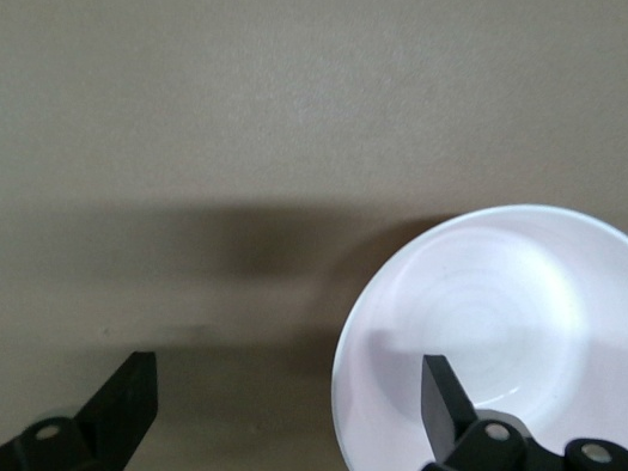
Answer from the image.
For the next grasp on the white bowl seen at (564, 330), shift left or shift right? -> right
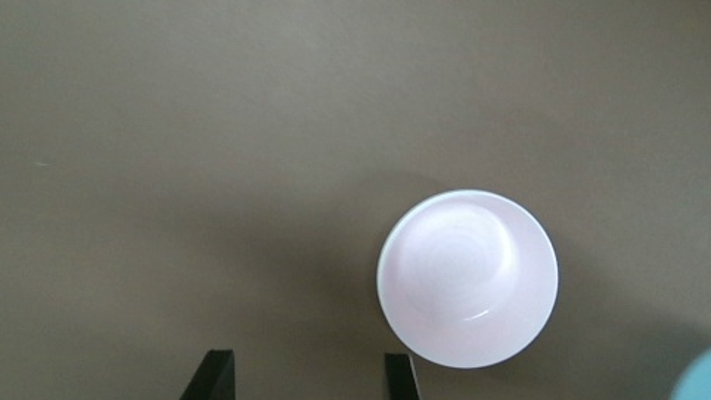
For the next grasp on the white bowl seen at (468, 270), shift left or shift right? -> right
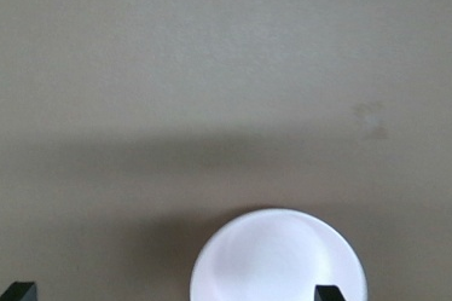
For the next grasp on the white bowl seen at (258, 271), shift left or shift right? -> right
